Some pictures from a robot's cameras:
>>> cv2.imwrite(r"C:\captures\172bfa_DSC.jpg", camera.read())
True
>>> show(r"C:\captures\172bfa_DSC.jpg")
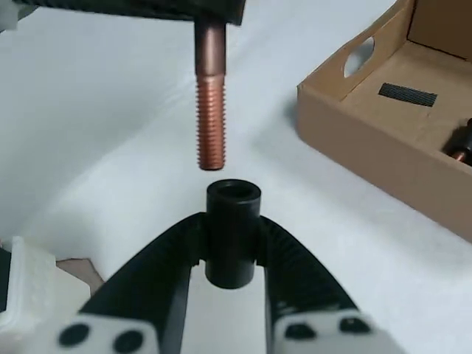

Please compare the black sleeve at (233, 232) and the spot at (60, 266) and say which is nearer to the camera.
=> the black sleeve at (233, 232)
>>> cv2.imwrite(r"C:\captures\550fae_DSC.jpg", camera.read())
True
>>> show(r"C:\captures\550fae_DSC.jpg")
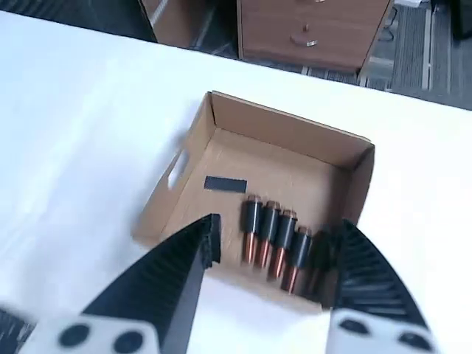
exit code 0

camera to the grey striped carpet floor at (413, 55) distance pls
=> 53.2 inches
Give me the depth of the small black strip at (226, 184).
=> 15.4 inches
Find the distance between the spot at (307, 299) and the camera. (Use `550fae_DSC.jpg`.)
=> 13.3 inches
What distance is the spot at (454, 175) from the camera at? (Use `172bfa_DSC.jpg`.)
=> 8.5 inches
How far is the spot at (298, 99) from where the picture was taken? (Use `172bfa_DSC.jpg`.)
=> 11.0 inches
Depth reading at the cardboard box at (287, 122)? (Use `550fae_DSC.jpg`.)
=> 14.2 inches
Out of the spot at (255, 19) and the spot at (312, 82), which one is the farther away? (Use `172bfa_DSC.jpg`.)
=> the spot at (255, 19)
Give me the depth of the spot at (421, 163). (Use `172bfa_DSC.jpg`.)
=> 9.0 inches
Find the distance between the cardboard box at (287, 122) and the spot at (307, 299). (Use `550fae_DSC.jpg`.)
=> 7.3 inches
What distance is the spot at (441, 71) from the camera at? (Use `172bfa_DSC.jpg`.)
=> 13.4 inches
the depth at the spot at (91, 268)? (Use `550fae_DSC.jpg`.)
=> 14.1 inches
